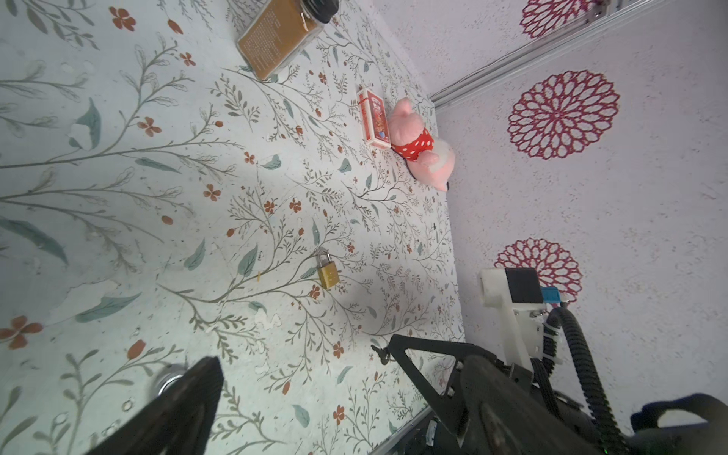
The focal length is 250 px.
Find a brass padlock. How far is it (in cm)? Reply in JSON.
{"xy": [327, 267], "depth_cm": 30.1}
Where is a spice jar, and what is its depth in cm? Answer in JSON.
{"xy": [289, 22], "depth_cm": 23.3}
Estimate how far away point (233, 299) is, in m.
0.223
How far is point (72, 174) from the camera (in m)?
0.160
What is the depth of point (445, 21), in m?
0.602
